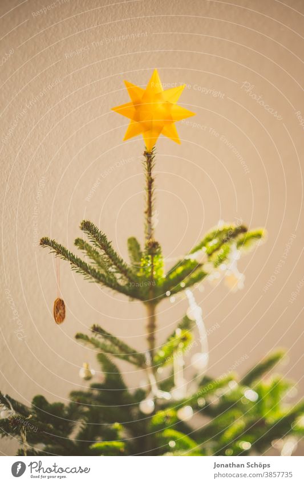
Let me check the distance from the green fir branch at (88,269) to the yellow paper star at (153,111). [meters]
Answer:
~0.34 m
Report the depth value at the green fir branch at (88,269). [meters]
Answer:
~1.20 m
Guess how far the yellow paper star is from the lens. [meters]
Answer:
~1.28 m
